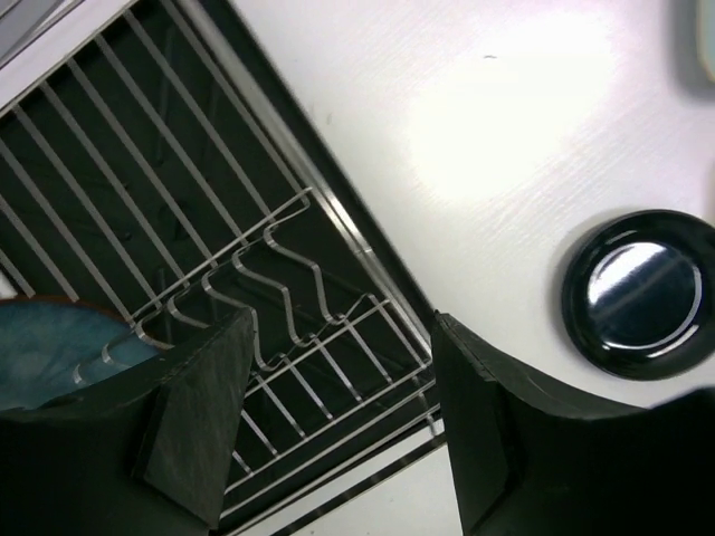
Q: lateral offset of the teal plate at (55, 347) from the gripper fingers, in m? Round it. Positive means left.
A: 0.21
Q: What's the distance to the teal plate at (55, 347) from the camera position, in m? Round it.
A: 0.31
